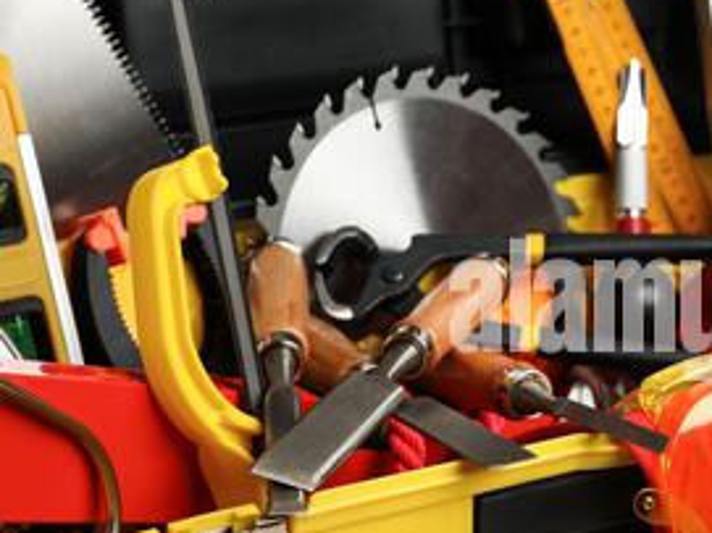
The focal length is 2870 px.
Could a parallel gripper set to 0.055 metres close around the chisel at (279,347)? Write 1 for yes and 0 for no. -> 1
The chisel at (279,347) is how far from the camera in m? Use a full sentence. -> The depth at the chisel at (279,347) is 1.39 metres.
